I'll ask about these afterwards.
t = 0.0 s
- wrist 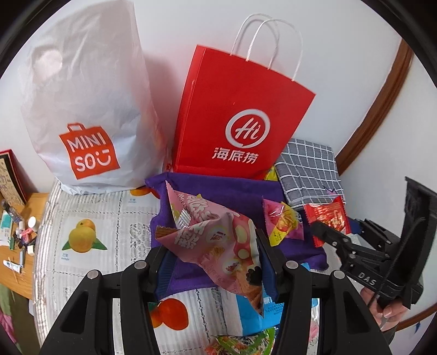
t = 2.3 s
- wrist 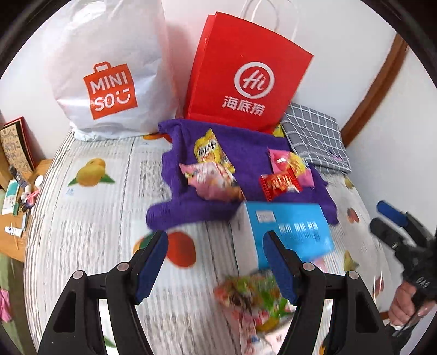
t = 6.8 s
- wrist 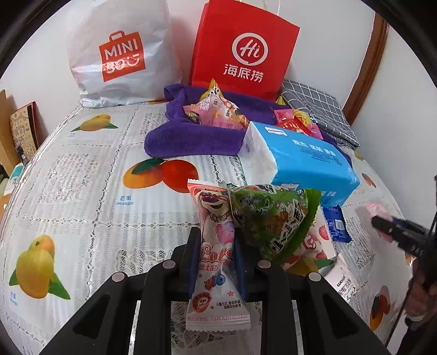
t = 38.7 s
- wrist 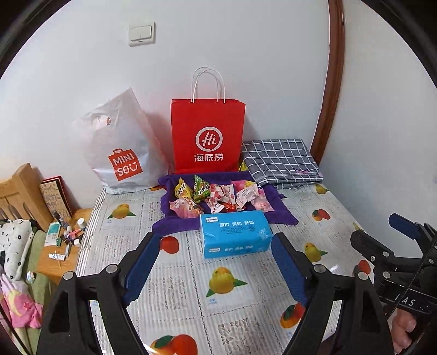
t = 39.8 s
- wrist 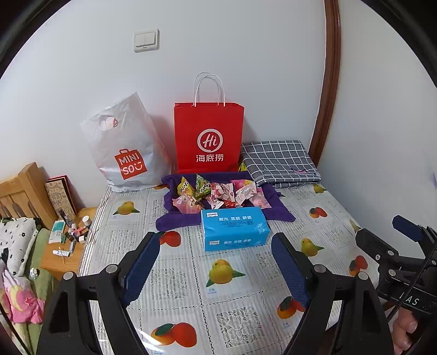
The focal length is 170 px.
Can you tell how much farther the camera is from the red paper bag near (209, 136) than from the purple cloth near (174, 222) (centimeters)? 10.5 centimetres
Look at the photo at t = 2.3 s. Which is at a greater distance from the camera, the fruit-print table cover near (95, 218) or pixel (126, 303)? The fruit-print table cover near (95, 218)
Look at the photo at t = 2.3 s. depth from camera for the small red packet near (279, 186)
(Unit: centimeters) 28.7 centimetres
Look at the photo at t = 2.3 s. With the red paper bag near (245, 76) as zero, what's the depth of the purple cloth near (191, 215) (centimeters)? -5.2 centimetres
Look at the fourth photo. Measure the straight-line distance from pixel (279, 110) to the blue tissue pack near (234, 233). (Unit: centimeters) 54.2 centimetres
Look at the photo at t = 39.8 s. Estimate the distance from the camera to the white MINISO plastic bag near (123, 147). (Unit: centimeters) 43.7 centimetres
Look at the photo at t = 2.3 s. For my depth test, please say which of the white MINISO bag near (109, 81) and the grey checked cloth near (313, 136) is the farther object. The grey checked cloth
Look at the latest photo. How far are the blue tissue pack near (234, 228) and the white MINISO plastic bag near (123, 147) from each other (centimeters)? 38.9 centimetres
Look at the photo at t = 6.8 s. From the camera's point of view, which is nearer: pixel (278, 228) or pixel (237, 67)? Pixel (278, 228)
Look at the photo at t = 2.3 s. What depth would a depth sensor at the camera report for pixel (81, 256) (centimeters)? 15.4 centimetres
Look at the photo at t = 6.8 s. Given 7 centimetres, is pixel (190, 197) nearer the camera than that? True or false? False
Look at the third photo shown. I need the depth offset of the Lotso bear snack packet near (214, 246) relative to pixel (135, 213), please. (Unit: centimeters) -3.6 centimetres
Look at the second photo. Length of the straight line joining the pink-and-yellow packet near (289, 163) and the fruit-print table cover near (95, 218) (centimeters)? 35.9 centimetres
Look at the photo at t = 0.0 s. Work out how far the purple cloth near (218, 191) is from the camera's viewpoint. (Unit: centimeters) 35.9 centimetres
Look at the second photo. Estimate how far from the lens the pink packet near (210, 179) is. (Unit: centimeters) 22.6 centimetres
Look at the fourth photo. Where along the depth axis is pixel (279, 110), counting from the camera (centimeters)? 60.4 centimetres
